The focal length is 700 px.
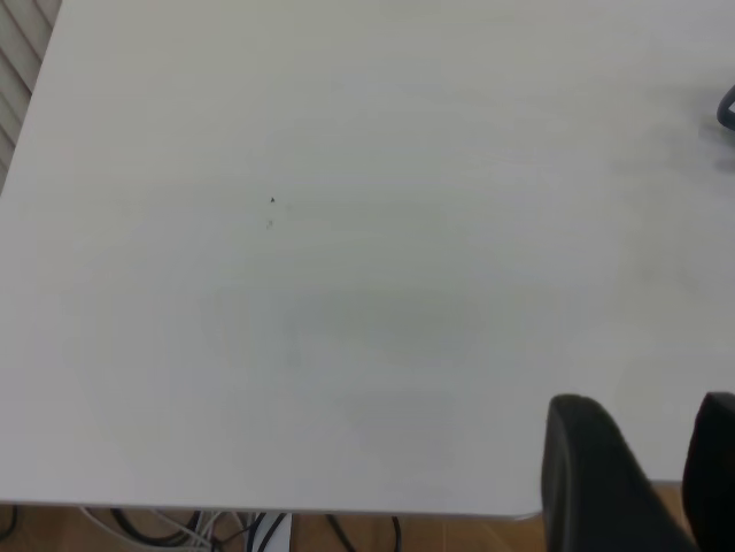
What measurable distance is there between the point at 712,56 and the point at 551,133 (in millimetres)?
164

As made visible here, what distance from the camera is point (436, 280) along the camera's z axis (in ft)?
1.674

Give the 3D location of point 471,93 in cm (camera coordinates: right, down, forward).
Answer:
(8.0, -16.0, 59.1)

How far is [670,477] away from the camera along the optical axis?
44.0 centimetres

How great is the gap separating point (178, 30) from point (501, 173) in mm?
319

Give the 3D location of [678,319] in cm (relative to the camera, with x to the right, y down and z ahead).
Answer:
(20.9, 2.4, 49.0)

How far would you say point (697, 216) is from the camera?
52.8cm

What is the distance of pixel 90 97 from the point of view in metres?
0.601

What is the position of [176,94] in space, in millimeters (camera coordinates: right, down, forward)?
(-168, -161, 600)

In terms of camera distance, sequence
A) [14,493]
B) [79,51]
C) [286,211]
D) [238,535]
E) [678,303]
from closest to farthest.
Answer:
[14,493] < [678,303] < [286,211] < [79,51] < [238,535]

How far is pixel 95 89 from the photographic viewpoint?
60.5 cm

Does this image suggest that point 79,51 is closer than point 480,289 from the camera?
No

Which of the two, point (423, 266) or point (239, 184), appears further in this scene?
point (239, 184)

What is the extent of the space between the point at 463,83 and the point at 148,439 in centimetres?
37.6

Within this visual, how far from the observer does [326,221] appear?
0.536 meters

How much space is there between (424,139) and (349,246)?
116 mm

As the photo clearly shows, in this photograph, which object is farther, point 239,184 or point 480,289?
point 239,184

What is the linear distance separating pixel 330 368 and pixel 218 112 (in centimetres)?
25.0

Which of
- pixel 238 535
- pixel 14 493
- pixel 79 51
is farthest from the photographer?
pixel 238 535

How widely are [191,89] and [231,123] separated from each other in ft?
0.174

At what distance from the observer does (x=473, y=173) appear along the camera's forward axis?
554mm

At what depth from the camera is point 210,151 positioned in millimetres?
571

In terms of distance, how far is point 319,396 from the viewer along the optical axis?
0.472m
